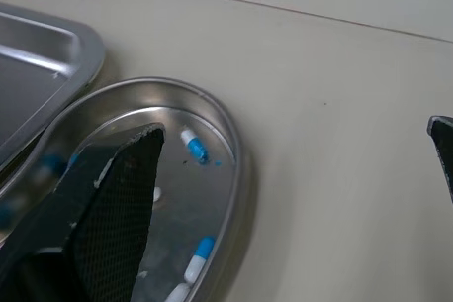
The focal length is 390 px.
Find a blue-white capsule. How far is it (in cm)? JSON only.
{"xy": [203, 251], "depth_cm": 16.6}
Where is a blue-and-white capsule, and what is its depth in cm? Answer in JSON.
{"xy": [194, 144], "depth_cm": 20.4}
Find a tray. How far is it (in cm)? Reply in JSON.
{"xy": [203, 201], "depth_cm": 18.6}
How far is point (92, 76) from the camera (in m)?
0.23
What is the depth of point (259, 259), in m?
0.16
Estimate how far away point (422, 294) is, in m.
0.15
